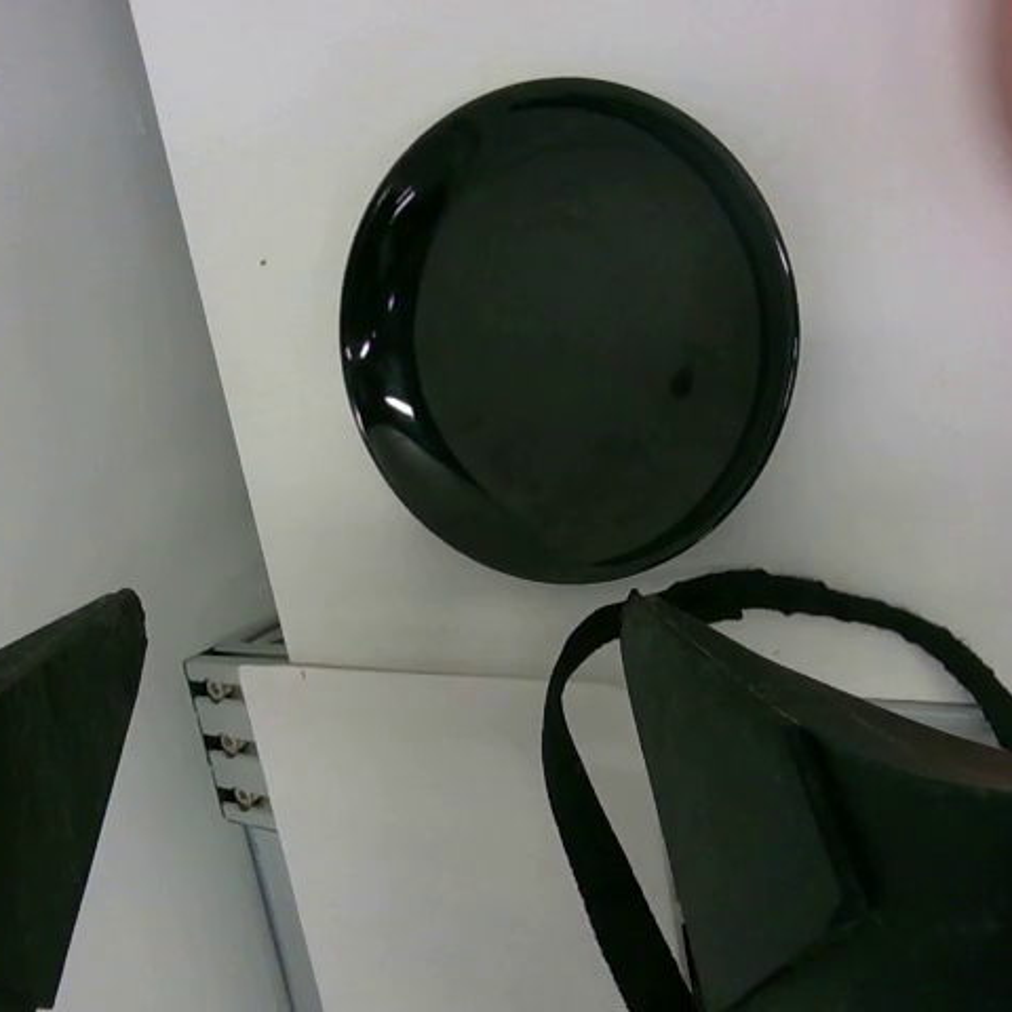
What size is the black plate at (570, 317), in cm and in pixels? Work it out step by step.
True span: about 14.5 cm
Edge pixels: (570, 79), (570, 580)
Span in the image = 580 - 79 = 501 px
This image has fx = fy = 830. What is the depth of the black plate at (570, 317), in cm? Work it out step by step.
Distance from the camera = focal length * true span / span in the image = 830 * 14.5 / 501 = 24.0 cm
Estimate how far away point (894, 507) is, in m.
0.218
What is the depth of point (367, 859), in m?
0.371
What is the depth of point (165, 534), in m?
0.424
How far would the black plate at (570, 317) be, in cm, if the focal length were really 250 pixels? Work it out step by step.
Distance from the camera = focal length * true span / span in the image = 250 * 14.5 / 501 = 7.2 cm
